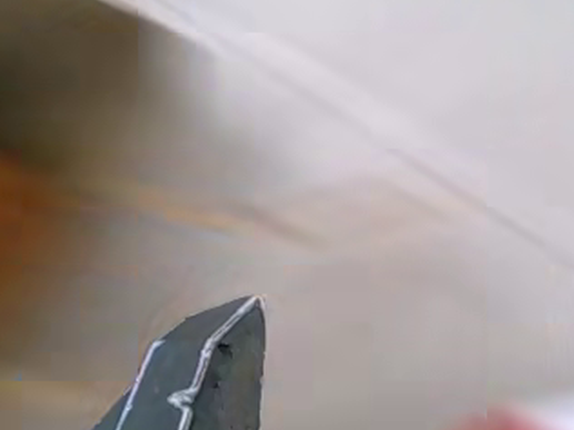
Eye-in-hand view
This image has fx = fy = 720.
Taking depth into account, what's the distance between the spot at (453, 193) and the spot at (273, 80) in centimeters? 9.0 cm
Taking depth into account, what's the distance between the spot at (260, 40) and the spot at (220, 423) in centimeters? 25.6 cm
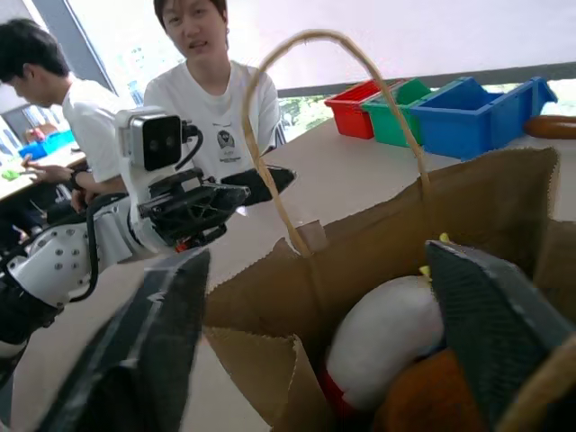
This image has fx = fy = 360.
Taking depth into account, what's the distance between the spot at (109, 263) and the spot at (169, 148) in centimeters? 11.4 cm
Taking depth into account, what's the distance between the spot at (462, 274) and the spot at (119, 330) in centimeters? 7.4 cm
